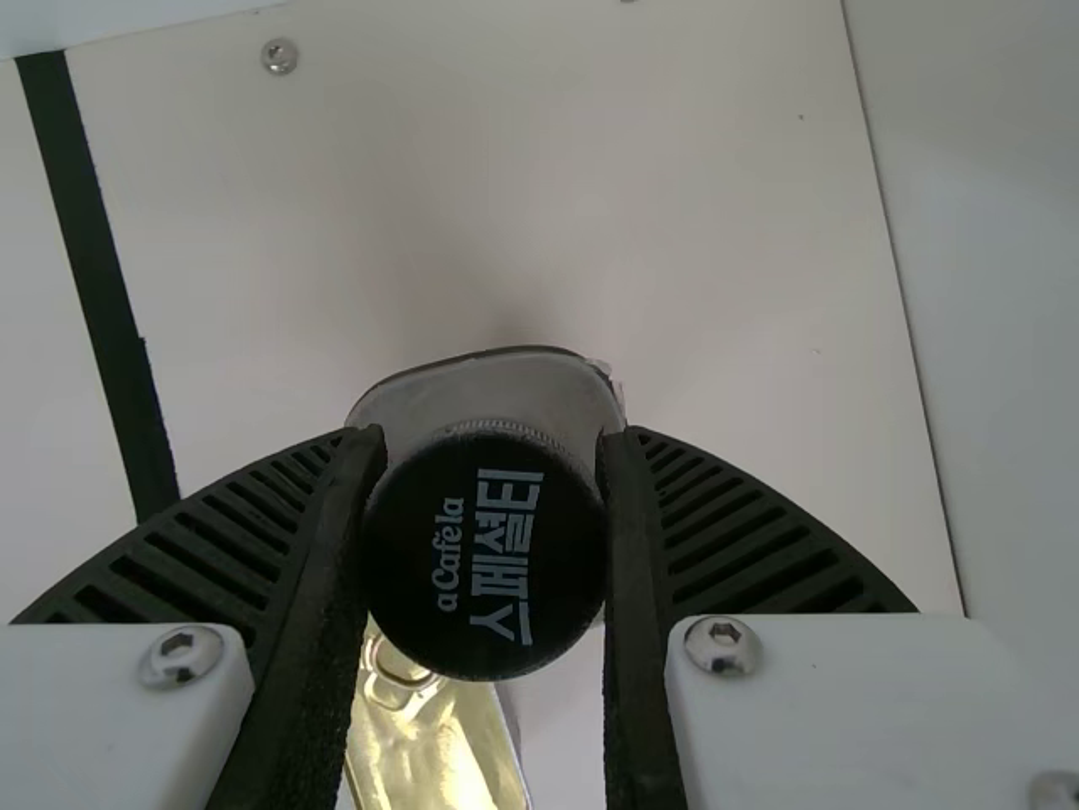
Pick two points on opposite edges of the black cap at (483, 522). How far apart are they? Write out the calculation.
Actual span ≈ 3.7 cm
Opposite edges: (483, 421), (483, 679)
Span in pixels = 679 - 421 = 258 px
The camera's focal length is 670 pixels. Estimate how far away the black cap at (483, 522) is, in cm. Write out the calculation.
Distance from the camera = focal length * actual span / span in pixels = 670 * 3.7 / 258 = 9.6 cm
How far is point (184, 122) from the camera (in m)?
0.25
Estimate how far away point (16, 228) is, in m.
0.25
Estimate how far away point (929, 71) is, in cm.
22.3
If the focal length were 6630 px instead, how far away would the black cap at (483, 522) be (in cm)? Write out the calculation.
Distance from the camera = focal length * actual span / span in pixels = 6630 * 3.7 / 258 = 95.1 cm
